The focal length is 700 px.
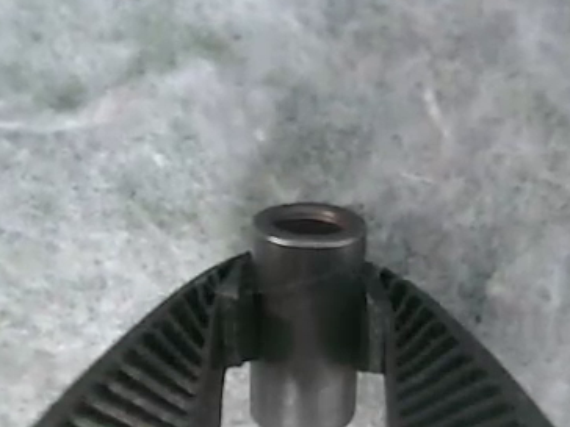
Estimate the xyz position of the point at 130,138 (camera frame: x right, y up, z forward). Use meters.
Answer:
(-0.026, 0.013, 0.121)

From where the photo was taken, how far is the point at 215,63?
116 millimetres

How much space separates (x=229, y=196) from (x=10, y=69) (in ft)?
0.135

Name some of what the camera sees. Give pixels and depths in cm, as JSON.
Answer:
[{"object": "dark cylindrical metal sleeve", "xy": [304, 379], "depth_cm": 11.4}, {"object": "grey felt tabletop", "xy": [544, 27], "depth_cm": 10.7}]

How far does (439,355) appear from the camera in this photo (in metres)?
0.100

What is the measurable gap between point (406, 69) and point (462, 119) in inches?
0.49

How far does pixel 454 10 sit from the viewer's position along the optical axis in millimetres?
109

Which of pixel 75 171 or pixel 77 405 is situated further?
pixel 75 171

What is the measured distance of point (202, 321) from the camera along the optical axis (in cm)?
11.0

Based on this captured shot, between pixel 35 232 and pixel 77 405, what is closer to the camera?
pixel 77 405

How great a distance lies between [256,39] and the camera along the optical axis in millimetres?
114

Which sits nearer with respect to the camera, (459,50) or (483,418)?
(483,418)

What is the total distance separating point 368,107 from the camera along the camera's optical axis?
115 mm

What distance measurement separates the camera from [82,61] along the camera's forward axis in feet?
0.390

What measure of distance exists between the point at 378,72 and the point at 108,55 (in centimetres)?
4.4

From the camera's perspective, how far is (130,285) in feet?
0.420

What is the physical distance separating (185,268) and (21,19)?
49 millimetres

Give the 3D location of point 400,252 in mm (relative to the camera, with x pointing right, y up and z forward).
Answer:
(20, -7, 121)
